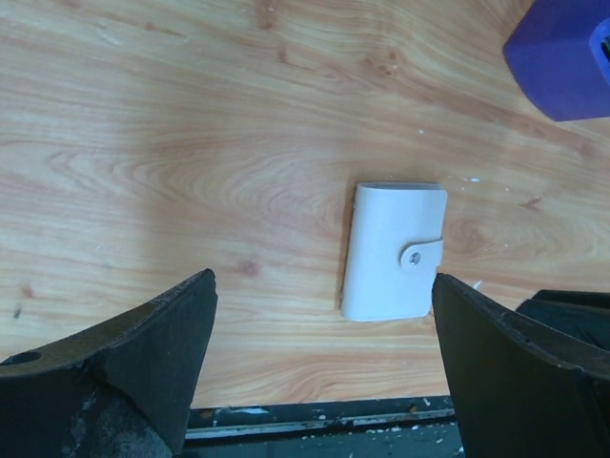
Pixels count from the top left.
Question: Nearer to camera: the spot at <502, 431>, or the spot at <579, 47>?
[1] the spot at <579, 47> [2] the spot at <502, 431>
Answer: 2

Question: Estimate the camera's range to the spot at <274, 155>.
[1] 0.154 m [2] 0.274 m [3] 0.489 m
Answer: 2

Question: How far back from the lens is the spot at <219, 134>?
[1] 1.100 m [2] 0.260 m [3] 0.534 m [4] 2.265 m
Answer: 2

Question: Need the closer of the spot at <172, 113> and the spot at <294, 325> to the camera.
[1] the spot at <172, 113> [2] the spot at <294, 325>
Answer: 1

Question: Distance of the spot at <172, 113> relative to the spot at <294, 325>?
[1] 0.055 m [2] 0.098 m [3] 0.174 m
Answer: 3

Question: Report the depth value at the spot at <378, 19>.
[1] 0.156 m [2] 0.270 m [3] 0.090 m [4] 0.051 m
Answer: 2

